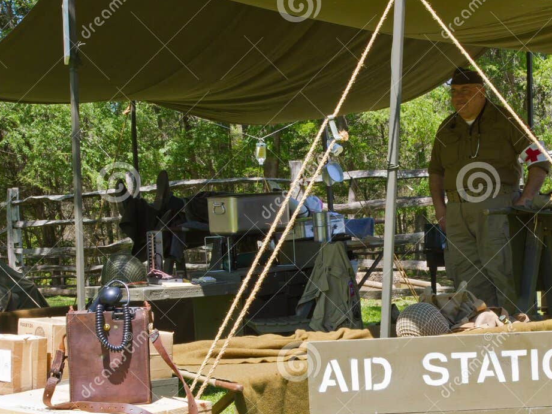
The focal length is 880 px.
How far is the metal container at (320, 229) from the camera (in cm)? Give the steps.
Edge pixels: (320, 211), (322, 243)
Real size ≈ 23.9 cm
Size in pixels = √((322 − 320)² + (243 − 211)²) = 32 px
Distance = focal length × real size / size in pixels = 880 × 23.9 / 32 = 657.2 cm
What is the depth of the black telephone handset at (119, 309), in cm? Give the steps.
Edge pixels: (110, 281), (123, 351)
Real size ≈ 22.9 cm
Size in pixels = √((123 − 110)² + (351 − 281)²) = 71 px
Distance = focal length × real size / size in pixels = 880 × 22.9 / 71 = 283.8 cm
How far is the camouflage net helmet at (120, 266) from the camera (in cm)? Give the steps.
Edge pixels: (101, 269), (146, 269)
Real size ≈ 29.8 cm
Size in pixels = 146 − 101 = 45 px
Distance = focal length × real size / size in pixels = 880 × 29.8 / 45 = 582.8 cm
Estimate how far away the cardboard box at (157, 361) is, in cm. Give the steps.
Edge pixels: (158, 330), (158, 380)
Real size ≈ 21.8 cm
Size in pixels = 380 − 330 = 50 px
Distance = focal length × real size / size in pixels = 880 × 21.8 / 50 = 383.7 cm
